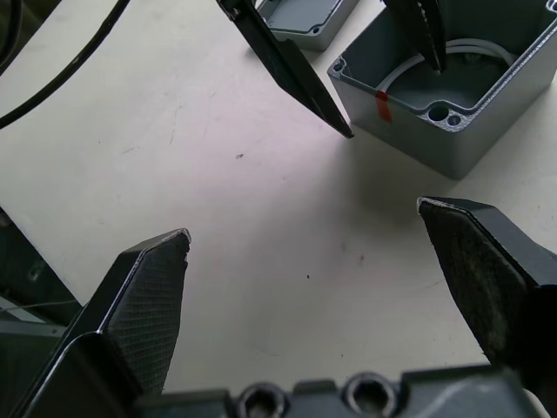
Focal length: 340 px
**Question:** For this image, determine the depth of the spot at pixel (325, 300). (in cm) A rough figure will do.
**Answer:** 16 cm from the camera.

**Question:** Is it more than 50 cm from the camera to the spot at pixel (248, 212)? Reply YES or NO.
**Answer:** NO

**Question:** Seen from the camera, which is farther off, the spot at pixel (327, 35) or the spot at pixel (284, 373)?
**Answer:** Looks like the spot at pixel (327, 35).

